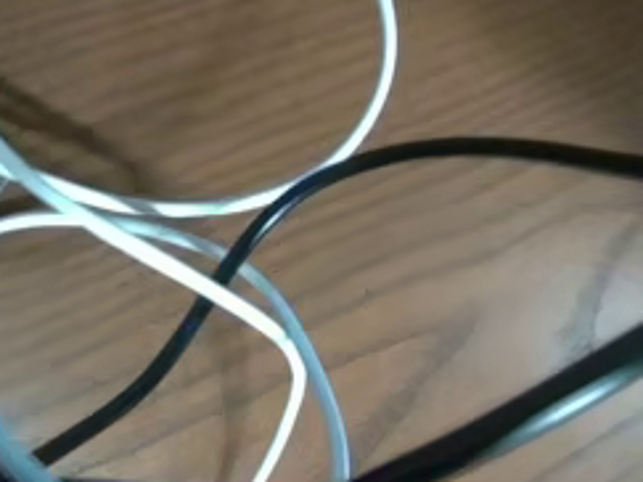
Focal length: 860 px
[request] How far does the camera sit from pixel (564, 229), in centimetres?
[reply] ~29.3 centimetres
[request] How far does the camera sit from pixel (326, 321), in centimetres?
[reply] ~23.1 centimetres
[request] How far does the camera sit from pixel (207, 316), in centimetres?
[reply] ~20.5 centimetres
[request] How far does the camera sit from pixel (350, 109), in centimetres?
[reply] ~23.1 centimetres
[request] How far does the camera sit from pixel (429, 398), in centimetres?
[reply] ~25.9 centimetres
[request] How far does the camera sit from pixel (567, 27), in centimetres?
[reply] ~28.6 centimetres
